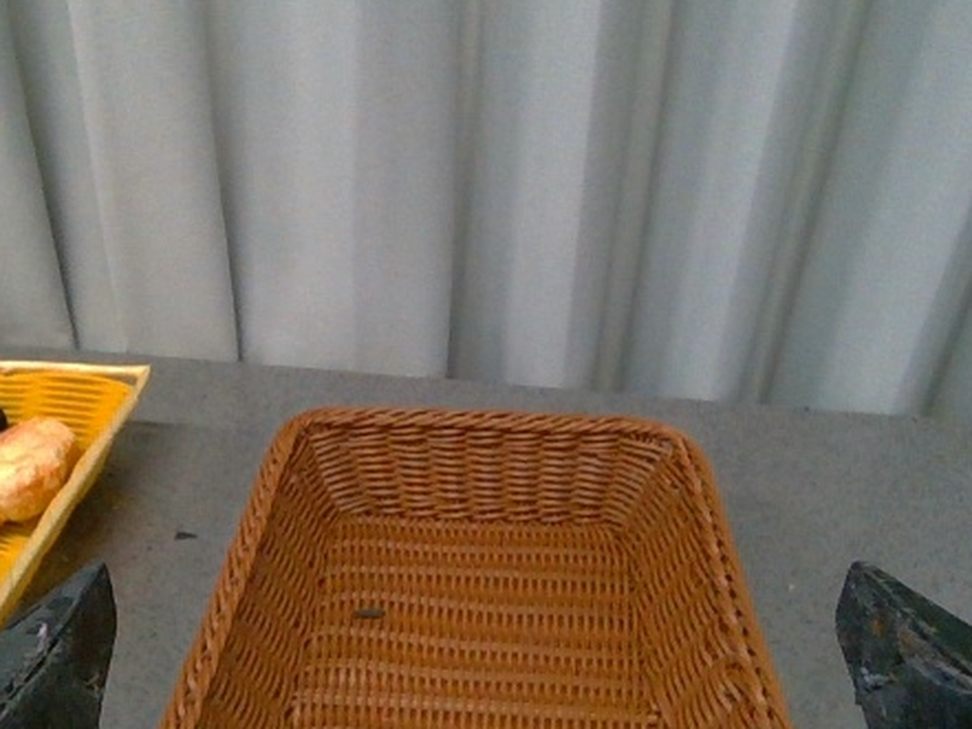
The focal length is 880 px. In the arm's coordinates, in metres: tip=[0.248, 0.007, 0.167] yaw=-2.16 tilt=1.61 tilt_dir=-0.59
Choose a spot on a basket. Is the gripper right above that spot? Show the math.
Basket: pixel (477, 679)
Where the gripper would land: below the image
Gap right in the image ≈ 0.027 m
Gap up in the image ≈ 0.229 m
Image right, in the arm's axes = (cos(yaw), sin(yaw)) = (cos(-2.16), sin(-2.16)) = (-0.556, -0.831)
Image up, in the arm's axes = (-sin(yaw), cos(yaw)) = (0.831, -0.556)
Move = gap right × image right + gap up × image up = 0.027 × (-0.556, -0.831) + 0.229 × (0.831, -0.556) = (0.175, -0.150) m
Goal = tip + move = (0.248, 0.007) + (0.175, -0.150) = (0.423, -0.143) m
Distance to move = √(0.175² + (-0.150)²) = 0.230 m
Lined up (within 0.02 m)? 0.230 ≥ 0.02, so no
